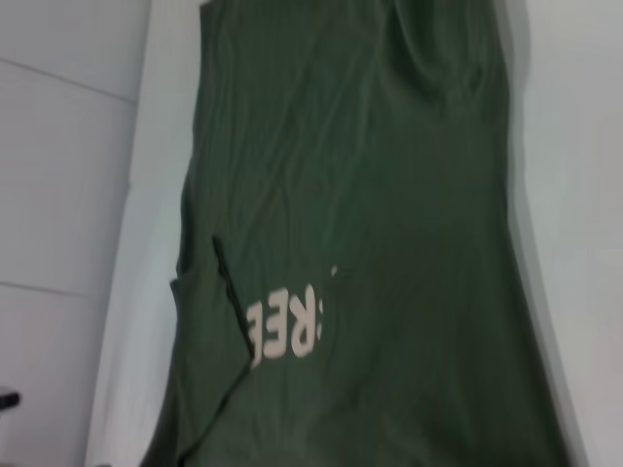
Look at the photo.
* **closest between the spot at pixel (593, 312) and the spot at pixel (73, 31):** spot at pixel (593, 312)
* **line length the spot at pixel (269, 226) to the spot at pixel (604, 365) (centimeters):** 32.9
* **the spot at pixel (604, 365) range from camera (centimeters):** 25.2
* **the spot at pixel (515, 377)-to-spot at pixel (233, 125) depth gap (centimeters):** 39.0
* **point-to-point distance the spot at pixel (73, 31)–the spot at pixel (233, 125) (centimeters):** 68.2
* **the spot at pixel (269, 226) range from camera (centimeters):** 53.0
* **camera range to the spot at pixel (409, 96) (centimeters):** 38.4
